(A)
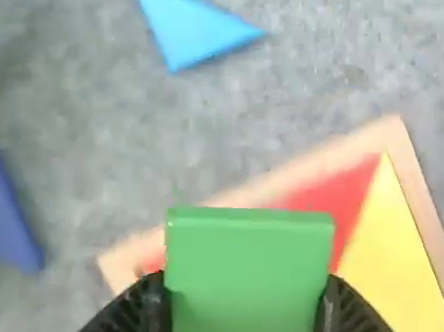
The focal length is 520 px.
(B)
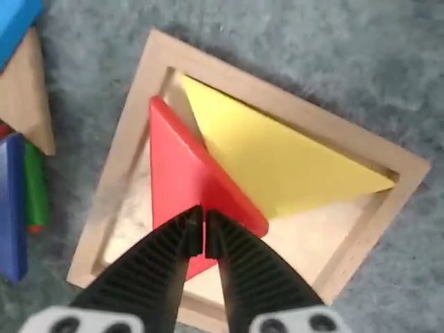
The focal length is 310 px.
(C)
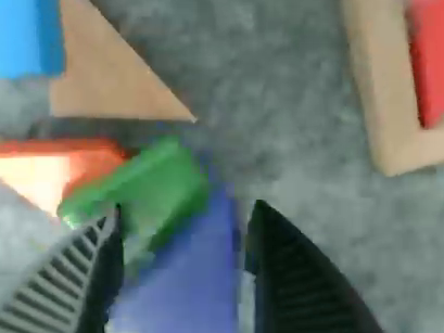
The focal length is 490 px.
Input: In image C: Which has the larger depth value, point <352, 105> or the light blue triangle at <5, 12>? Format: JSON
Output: {"value": "point <352, 105>"}
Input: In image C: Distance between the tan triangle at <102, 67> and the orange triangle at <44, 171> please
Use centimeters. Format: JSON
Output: {"value_cm": 3}
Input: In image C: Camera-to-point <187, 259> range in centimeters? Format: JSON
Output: {"value_cm": 11}
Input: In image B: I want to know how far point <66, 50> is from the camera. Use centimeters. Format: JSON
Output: {"value_cm": 12}
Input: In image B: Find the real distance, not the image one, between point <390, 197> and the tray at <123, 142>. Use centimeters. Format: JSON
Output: {"value_cm": 11}
